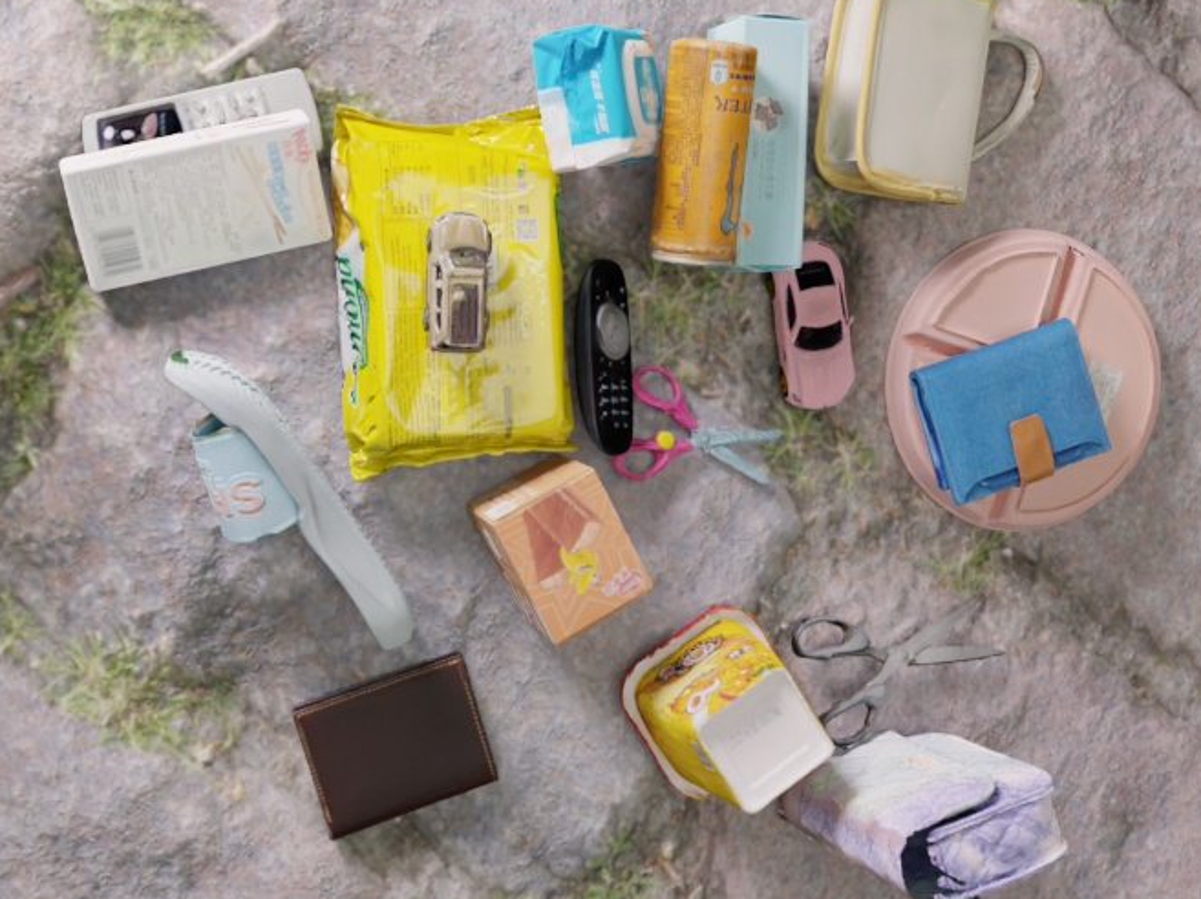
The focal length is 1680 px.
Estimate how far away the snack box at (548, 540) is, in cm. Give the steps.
Opposite edges: (520, 473), (605, 617)
Real size across the line of sight: about 11.3 cm
Size in the image = sqrt((605 - 520)^2 + (617 - 473)^2) = 167 px
Distance from the camera = focal length * real size / size in the image = 1680 * 11.3 / 167 = 113.7 cm
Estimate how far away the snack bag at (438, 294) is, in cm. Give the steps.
Opposite edges: (350, 108), (369, 480)
Real size across the line of sight: about 24.7 cm
Size in the image = sqrt((369 - 350)^2 + (480 - 108)^2) = 372 px
Distance from the camera = focal length * real size / size in the image = 1680 * 24.7 / 372 = 111.5 cm
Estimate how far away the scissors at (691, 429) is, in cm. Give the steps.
Opposite edges: (632, 435), (781, 434)
Real size across the line of sight: about 10.6 cm
Size in the image = sqrt((781 - 632)^2 + (435 - 434)^2) = 149 px
Distance from the camera = focal length * real size / size in the image = 1680 * 10.6 / 149 = 119.5 cm
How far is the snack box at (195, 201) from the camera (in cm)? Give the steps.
Opposite edges: (71, 224), (320, 169)
Real size across the line of sight: about 16.3 cm
Size in the image = sqrt((320 - 71)^2 + (224 - 169)^2) = 255 px
Distance from the camera = focal length * real size / size in the image = 1680 * 16.3 / 255 = 107.4 cm
